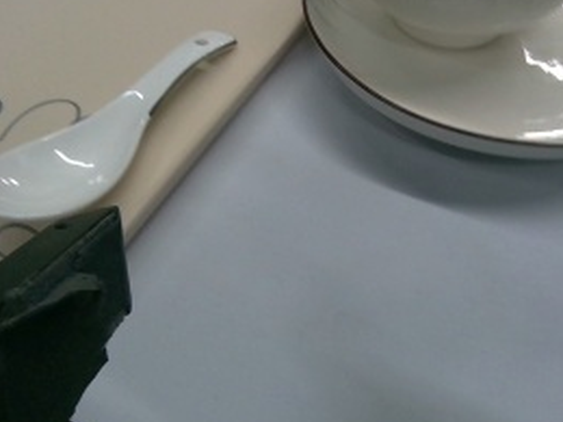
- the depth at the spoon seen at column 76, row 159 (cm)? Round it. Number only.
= 18
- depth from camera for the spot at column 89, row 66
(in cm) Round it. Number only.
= 23
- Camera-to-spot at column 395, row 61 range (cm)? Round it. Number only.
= 22
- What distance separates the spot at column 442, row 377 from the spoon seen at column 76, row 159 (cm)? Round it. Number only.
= 15
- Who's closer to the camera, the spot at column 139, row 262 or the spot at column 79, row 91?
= spot at column 139, row 262
